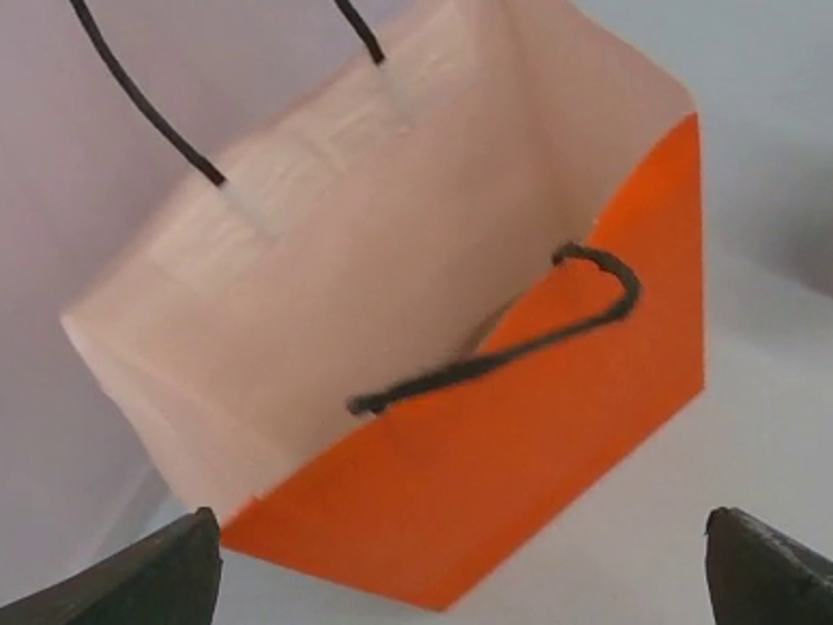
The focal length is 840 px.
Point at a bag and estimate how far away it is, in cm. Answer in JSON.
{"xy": [458, 237], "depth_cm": 43.7}
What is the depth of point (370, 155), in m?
0.364
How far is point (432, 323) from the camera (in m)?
0.482
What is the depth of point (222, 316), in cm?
36.8
